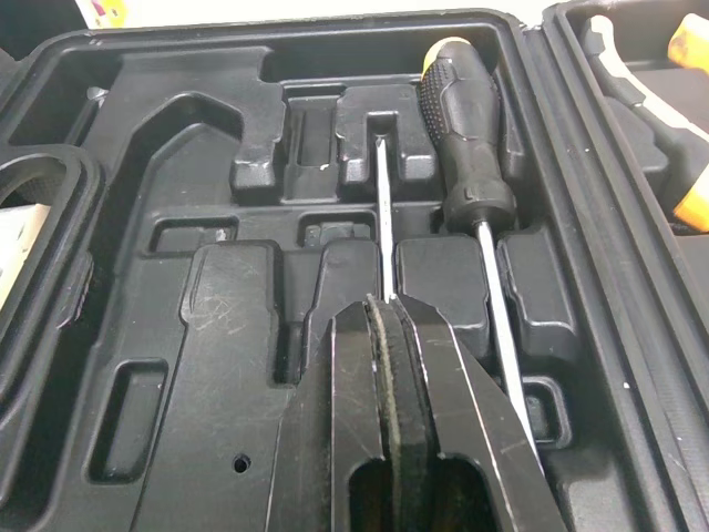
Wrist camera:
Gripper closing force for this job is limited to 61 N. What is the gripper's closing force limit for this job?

The gripper's closing force is limited to 61 N.

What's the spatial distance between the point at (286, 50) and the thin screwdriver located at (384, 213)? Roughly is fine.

9 centimetres

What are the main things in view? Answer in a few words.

Molded tool case, screwdriver, metal shaft, orange-and-black handles, gripper jaws

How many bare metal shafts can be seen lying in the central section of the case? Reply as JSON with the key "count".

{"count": 2}

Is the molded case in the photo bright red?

No, the molded case is black.

